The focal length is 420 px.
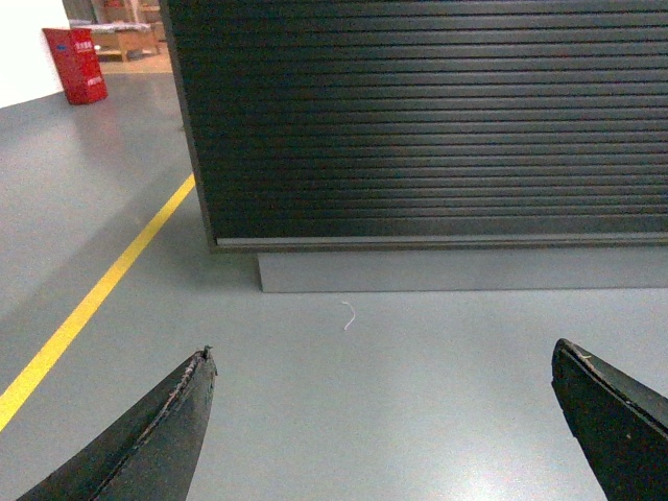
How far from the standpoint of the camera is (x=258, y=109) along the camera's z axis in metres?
0.81

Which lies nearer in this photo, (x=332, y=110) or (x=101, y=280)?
(x=332, y=110)

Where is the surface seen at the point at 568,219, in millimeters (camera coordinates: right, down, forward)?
(496, -85, 926)

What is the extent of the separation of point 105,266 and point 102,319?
0.25 meters

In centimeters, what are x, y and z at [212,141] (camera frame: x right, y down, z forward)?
(-26.8, -23.6, 84.1)

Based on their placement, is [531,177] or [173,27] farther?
[531,177]

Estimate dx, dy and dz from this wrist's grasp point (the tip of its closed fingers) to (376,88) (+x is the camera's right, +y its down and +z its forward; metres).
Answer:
(0.050, -0.345, 0.690)

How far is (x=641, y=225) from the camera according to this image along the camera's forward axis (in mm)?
932

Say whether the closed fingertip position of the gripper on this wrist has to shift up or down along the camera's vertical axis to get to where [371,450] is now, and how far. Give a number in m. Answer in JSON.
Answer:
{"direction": "down", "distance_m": 0.307}

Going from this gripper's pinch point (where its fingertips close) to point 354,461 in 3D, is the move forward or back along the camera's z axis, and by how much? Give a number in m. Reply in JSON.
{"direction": "forward", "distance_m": 0.592}

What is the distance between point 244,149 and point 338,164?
0.634 ft

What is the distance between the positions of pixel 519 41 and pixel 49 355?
1.14 metres

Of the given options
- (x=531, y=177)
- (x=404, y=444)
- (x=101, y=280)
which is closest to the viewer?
(x=404, y=444)

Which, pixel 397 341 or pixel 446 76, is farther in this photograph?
pixel 397 341

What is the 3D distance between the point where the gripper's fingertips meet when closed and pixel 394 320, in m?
0.90

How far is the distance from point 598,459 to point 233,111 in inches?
33.15

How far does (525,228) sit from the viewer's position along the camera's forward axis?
937mm

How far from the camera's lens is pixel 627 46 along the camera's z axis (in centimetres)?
75.1

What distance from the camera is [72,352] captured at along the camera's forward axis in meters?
0.91

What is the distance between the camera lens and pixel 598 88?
788mm

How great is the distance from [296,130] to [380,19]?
0.821 feet

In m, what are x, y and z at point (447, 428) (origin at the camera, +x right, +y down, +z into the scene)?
(0.182, 0.306, 0.744)

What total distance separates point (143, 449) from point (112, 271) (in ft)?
4.12

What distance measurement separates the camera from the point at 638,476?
7.4 cm

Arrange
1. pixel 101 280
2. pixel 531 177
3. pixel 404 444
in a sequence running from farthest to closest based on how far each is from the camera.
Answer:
pixel 101 280
pixel 531 177
pixel 404 444

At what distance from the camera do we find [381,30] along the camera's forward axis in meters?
0.74

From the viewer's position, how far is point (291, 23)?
73.4 centimetres
